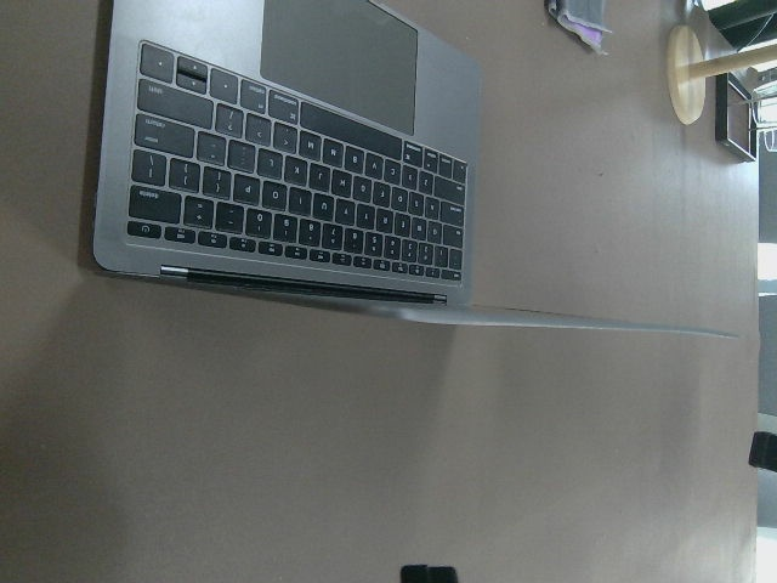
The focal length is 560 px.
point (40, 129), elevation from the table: 0.000 metres.
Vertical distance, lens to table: 0.306 metres.
